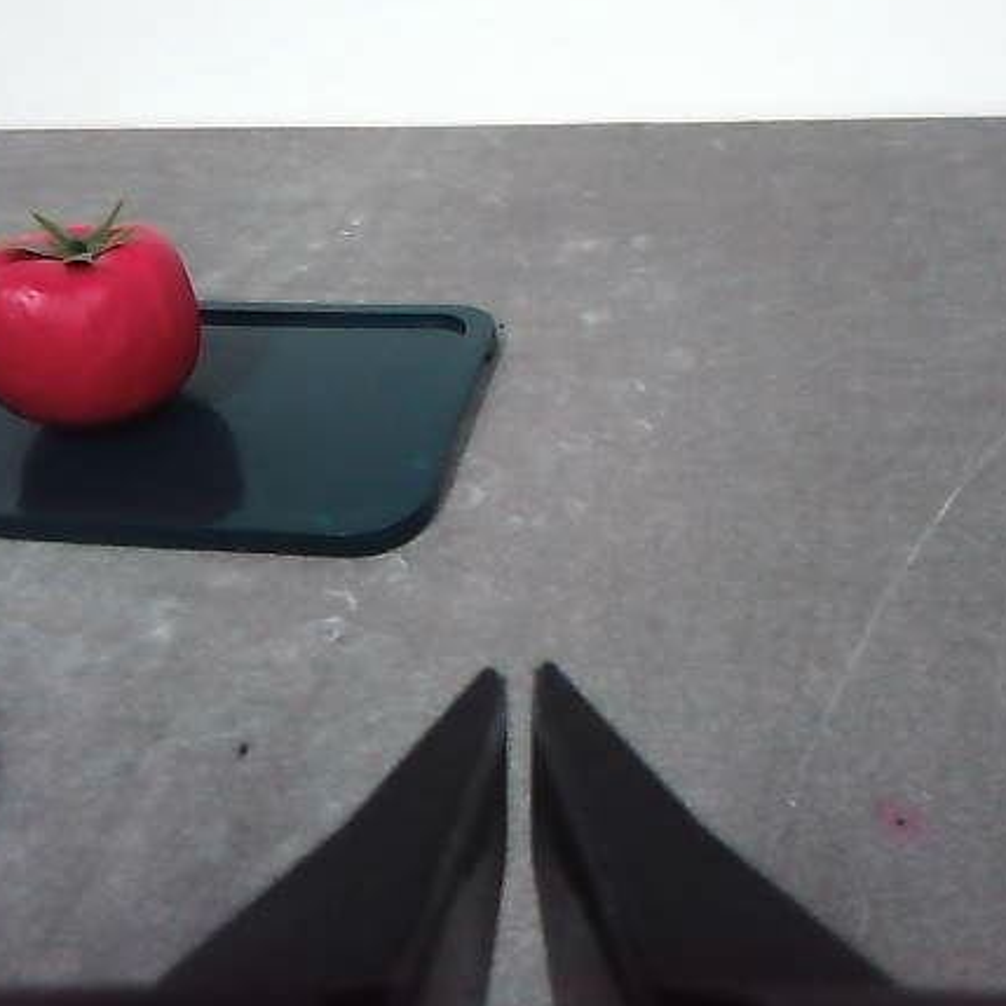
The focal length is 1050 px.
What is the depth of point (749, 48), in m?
0.657
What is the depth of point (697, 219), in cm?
54.5
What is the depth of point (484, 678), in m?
0.120
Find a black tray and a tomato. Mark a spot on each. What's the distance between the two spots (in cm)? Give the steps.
Black tray: pixel (310, 437), depth ≈ 38.2 cm
Tomato: pixel (80, 331), depth ≈ 35.7 cm
Difference in the image plane ≈ 8.0 cm
Depth difference = 38.2 − 35.7 = 2.5 cm
Straight-line distance = √(difference in the image plane² + depth difference²) = √(8.0² + 2.5²) = 8.4 cm
